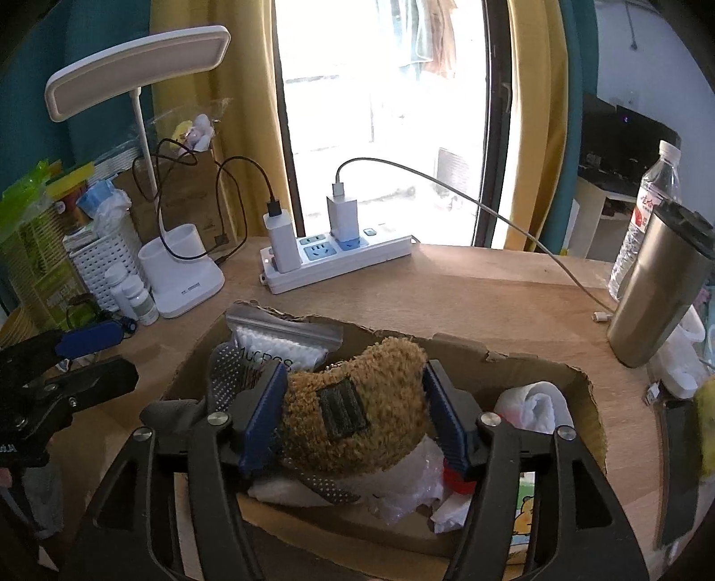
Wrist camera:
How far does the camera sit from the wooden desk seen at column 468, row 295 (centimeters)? Somewhere near 29.0 centimeters.
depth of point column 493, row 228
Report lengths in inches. Point column 493, row 228 sits about 44.6 inches away.
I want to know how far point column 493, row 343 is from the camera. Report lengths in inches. Its depth is about 9.2 inches.
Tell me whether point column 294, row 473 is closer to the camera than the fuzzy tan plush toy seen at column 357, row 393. no
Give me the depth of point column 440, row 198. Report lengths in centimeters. Point column 440, row 198 sits about 171.8 centimeters away.
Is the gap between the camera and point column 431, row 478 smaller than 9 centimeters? no
